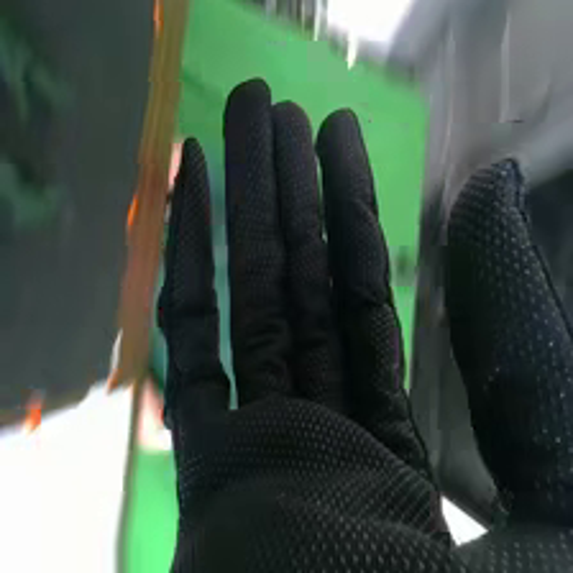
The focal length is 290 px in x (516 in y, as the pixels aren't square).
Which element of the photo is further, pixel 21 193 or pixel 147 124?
pixel 147 124

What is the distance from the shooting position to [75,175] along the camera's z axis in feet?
0.784

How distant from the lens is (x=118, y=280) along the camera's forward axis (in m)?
0.325

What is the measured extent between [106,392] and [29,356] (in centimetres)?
12.2

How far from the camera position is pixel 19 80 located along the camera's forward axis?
0.601 ft

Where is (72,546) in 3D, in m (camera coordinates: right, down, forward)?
(-0.194, 0.132, 0.256)

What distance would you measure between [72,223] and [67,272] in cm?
2.3

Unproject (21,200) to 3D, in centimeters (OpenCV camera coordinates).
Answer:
(-17.4, -3.1, 18.6)

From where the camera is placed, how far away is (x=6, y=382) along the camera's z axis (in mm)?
175

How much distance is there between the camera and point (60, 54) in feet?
0.711

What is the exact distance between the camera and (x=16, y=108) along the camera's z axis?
18.1 centimetres

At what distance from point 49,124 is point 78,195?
42mm

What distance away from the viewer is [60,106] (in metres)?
0.219

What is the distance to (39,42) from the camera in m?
0.198

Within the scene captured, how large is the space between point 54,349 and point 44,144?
85 millimetres

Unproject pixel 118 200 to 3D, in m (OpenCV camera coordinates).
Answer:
(-0.190, -0.052, 0.319)

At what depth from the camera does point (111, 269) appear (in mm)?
306

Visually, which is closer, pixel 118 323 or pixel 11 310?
pixel 11 310

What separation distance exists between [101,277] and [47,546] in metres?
0.133

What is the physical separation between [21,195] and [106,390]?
156 mm

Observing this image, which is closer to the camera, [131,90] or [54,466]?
[54,466]
